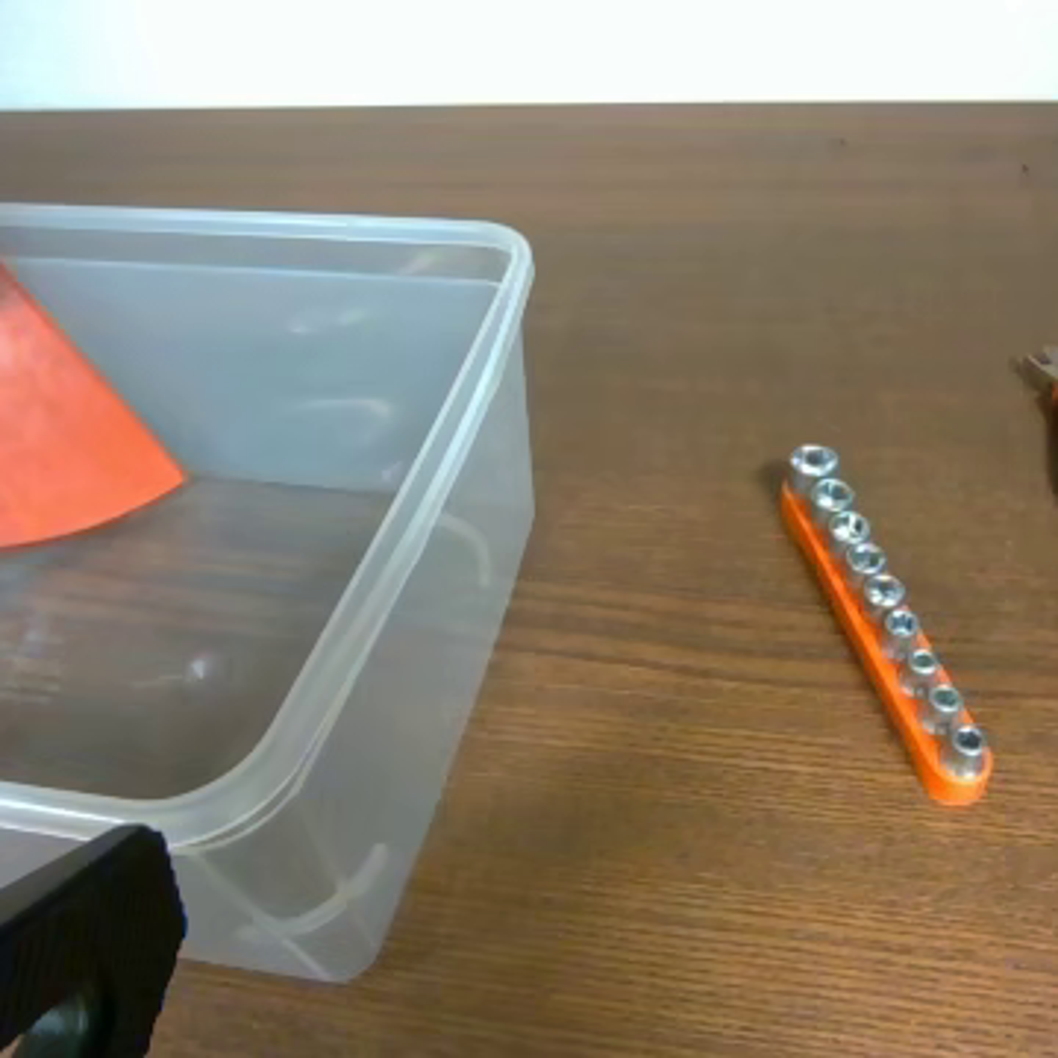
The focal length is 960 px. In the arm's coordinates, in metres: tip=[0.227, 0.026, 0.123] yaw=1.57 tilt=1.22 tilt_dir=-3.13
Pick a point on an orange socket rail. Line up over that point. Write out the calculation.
Orange socket rail: at (953, 792)
Spot straight below the gripper: below the picture
Offset right in the picture ≈ 0.077 m
Offset up in the picture ≈ 0.081 m
Picture right, in the arm's axes = (cos(yaw), sin(yaw)) = (cos(1.57), sin(1.57)) = (0.001, 1.000)
Picture up, in the arm's axes = (-sin(yaw), cos(yaw)) = (-1.000, 0.001)
Move = offset right * picture right + offset up * picture up = 0.077 * (0.001, 1.000) + 0.081 * (-1.000, 0.001) = (-0.081, 0.077) m
New position = tip + move = (0.227, 0.026) + (-0.081, 0.077) = (0.146, 0.103) m
Length of the move = sqrt((-0.081)^2 + 0.077^2) = 0.112 m
Already lined up (within 0.02 m)? 0.112 >= 0.02, so no
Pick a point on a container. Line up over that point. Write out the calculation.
Container: at (195, 674)
Spot straight below the gripper: below the picture
Offset right in the picture ≈ -0.137 m
Offset up in the picture ≈ 0.131 m
Picture right, in the arm's axes = (cos(yaw), sin(yaw)) = (cos(1.57), sin(1.57)) = (0.001, 1.000)
Picture up, in the arm's axes = (-sin(yaw), cos(yaw)) = (-1.000, 0.001)
Move = offset right * picture right + offset up * picture up = -0.137 * (0.001, 1.000) + 0.131 * (-1.000, 0.001) = (-0.131, -0.137) m
New position = tip + move = (0.227, 0.026) + (-0.131, -0.137) = (0.096, -0.111) m
Length of the move = sqrt((-0.131)^2 + (-0.137)^2) = 0.190 m
Already lined up (within 0.02 m)? 0.190 >= 0.02, so no
